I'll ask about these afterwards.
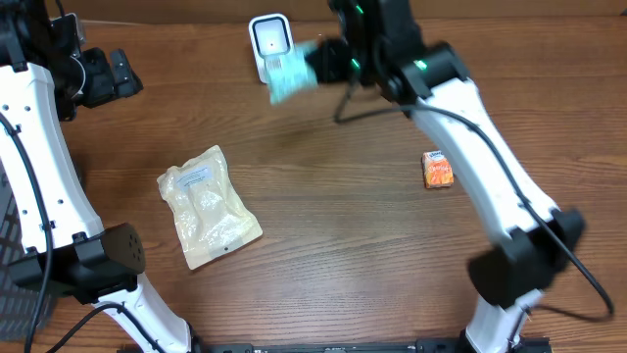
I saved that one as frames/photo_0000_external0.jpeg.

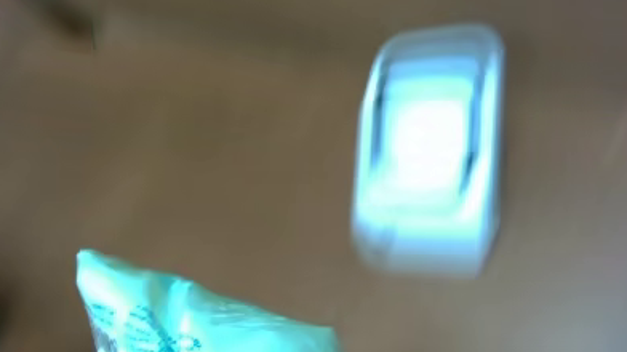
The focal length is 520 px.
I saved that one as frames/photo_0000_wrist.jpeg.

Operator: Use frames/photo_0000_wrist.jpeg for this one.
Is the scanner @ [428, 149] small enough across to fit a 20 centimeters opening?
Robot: Yes.
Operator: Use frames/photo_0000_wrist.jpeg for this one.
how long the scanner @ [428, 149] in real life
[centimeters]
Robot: 19.5 centimeters.
